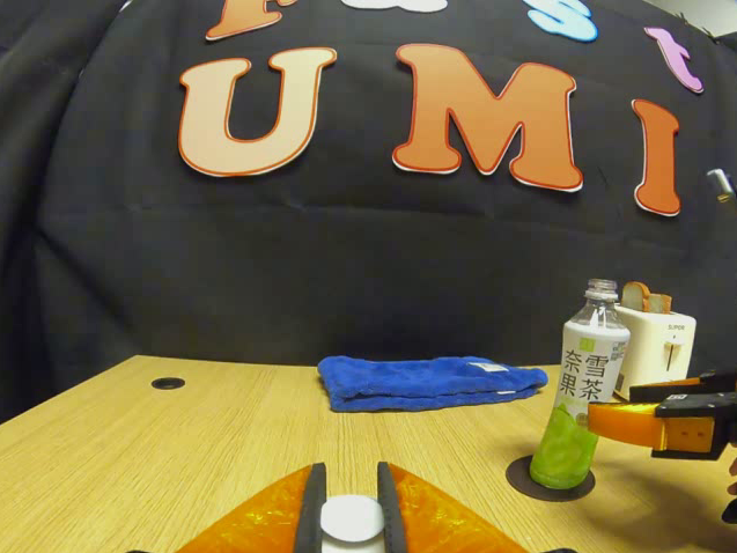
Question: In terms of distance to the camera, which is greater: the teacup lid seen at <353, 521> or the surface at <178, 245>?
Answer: the surface at <178, 245>

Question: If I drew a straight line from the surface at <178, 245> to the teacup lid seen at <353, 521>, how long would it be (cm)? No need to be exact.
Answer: approx. 67 centimetres

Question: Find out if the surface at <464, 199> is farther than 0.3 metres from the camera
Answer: yep

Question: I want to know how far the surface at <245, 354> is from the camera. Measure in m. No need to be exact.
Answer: approx. 0.68 metres

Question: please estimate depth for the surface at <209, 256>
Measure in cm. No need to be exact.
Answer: approx. 65 centimetres

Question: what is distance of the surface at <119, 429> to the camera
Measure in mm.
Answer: approx. 345 millimetres

